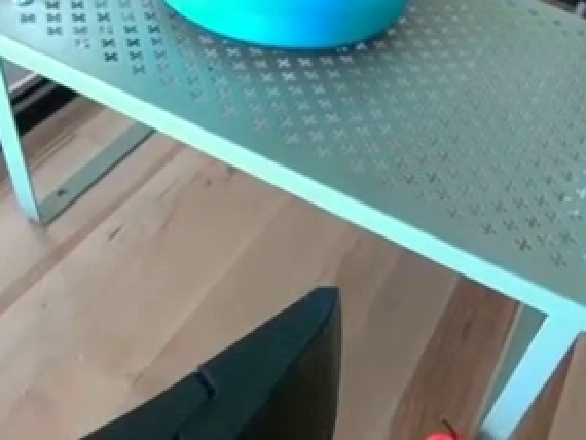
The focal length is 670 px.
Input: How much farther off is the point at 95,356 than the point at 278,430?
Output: About 0.32 m.
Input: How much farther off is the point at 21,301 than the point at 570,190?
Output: About 0.12 m.
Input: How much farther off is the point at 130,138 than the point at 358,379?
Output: About 0.12 m.
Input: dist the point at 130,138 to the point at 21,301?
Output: About 0.15 m.
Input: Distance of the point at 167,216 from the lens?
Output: About 0.47 m.
